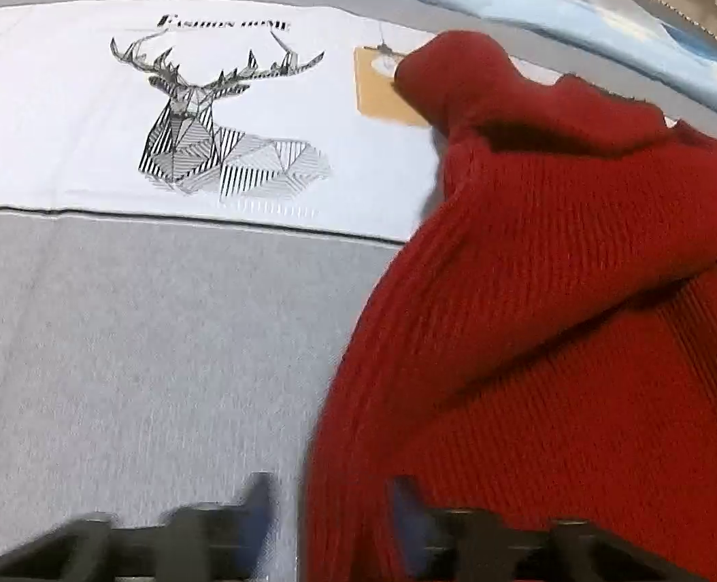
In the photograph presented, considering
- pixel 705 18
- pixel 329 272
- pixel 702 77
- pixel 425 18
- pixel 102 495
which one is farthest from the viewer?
pixel 705 18

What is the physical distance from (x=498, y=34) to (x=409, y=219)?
37.9 cm

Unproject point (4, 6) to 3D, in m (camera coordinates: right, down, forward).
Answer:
(-0.379, -0.336, 0.396)

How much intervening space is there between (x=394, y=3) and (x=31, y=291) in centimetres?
49.1

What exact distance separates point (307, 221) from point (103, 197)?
0.409 feet

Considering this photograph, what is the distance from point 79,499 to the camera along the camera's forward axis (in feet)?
0.600

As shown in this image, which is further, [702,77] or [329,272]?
[702,77]

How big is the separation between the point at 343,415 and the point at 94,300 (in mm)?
155

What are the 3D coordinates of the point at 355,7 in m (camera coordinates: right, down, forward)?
(0.000, -0.309, 0.491)

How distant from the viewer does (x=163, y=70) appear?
35.6 cm

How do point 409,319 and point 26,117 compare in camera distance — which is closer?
point 409,319

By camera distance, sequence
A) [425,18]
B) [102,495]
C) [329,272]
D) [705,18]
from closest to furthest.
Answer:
[102,495] → [329,272] → [425,18] → [705,18]

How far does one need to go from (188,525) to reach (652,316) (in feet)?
0.995

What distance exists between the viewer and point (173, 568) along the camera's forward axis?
0.231 ft

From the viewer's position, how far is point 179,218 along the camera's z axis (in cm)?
27.8

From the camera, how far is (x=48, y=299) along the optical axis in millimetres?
231

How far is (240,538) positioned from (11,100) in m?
0.387

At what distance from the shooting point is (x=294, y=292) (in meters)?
0.268

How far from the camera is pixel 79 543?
73 millimetres

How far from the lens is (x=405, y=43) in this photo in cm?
46.0

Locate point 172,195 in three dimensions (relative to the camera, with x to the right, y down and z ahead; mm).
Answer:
(-109, -59, 286)

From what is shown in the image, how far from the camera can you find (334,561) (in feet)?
0.475
